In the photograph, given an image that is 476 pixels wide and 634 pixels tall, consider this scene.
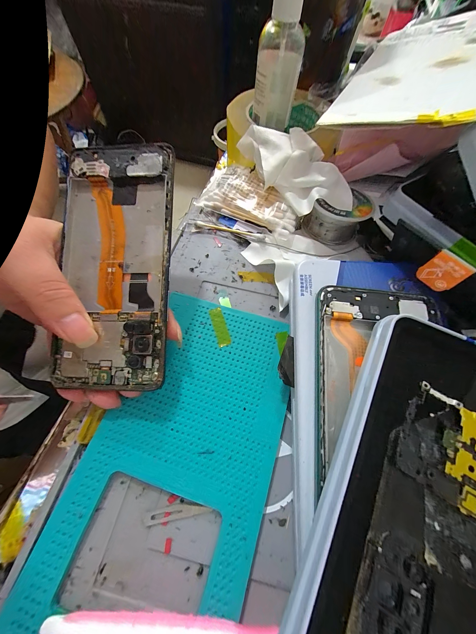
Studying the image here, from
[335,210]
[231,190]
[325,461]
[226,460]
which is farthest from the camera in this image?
[231,190]

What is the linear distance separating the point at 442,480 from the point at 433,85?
295 millimetres

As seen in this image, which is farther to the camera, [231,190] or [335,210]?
[231,190]

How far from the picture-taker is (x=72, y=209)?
0.458ft

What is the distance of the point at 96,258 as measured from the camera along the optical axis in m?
0.136

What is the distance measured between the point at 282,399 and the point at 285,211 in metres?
0.164

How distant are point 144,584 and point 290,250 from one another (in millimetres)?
239

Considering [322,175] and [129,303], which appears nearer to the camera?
[129,303]

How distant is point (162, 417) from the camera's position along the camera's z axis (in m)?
0.133

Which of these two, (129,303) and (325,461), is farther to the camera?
(129,303)

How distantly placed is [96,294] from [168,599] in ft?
0.563

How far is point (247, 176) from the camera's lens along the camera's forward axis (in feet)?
0.668

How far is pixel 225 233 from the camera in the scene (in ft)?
0.656

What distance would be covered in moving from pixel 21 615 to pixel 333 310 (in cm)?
22.2

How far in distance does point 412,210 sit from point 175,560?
276 millimetres

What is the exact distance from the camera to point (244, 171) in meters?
0.205

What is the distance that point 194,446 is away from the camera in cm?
12.7

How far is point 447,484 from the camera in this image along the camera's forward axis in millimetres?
89

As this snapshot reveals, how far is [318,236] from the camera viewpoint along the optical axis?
19.1 cm

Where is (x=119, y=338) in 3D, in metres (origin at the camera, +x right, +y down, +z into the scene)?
(-0.073, 0.013, 0.126)

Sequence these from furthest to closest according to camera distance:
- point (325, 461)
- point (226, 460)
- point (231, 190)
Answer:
point (231, 190) → point (226, 460) → point (325, 461)

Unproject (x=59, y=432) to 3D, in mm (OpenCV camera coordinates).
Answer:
(-118, 76, 135)

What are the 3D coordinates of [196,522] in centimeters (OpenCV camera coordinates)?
(-2.4, 11.8, 11.7)
